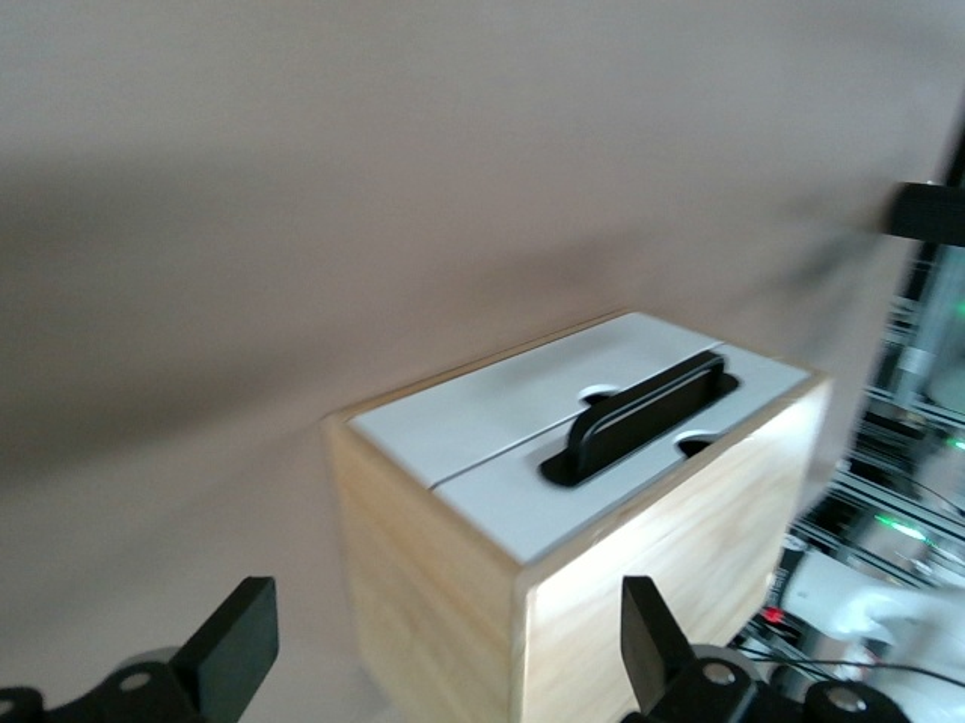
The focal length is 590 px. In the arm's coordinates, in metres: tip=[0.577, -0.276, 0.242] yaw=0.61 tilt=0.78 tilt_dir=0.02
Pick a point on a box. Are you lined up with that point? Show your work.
Box: pixel (581, 527)
Where the gripper would land, going straight down: (191, 325)
Offset right in the image: about 0.123 m
Offset up in the image: about -0.093 m
Image right, in the arm's axes = (cos(yaw), sin(yaw)) = (cos(0.61), sin(0.61)) = (0.820, 0.573)
Image up, in the arm's axes = (-sin(yaw), cos(yaw)) = (-0.573, 0.820)
Move = offset right * image right + offset up * image up = 0.123 * (0.820, 0.573) + (-0.093) * (-0.573, 0.820) = (0.154, -0.006) m
New position = tip + move = (0.577, -0.276) + (0.154, -0.006) = (0.731, -0.282) m
Distance to move = sqrt(0.154^2 + (-0.006)^2) = 0.154 m
Lined up (within 0.02 m)? 0.154 >= 0.02, so no
